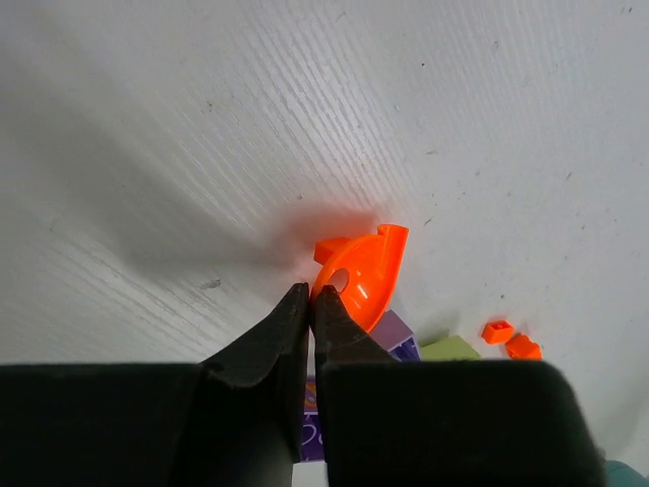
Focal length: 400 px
Between the white table @ (203, 153) and the spot at (54, 69), the distance is 42 mm.
Relative to the camera, the white table @ (203, 153) sits at a depth of 125 mm.
Looking at the spot at (127, 191) and the spot at (183, 297), the camera sits closer to the spot at (127, 191).
Checking the spot at (487, 319) against the spot at (54, 69), the one with less depth is the spot at (54, 69).
The camera sees the spot at (119, 209) at a depth of 122 mm.
The spot at (375, 356) has a depth from the camera of 80 mm.
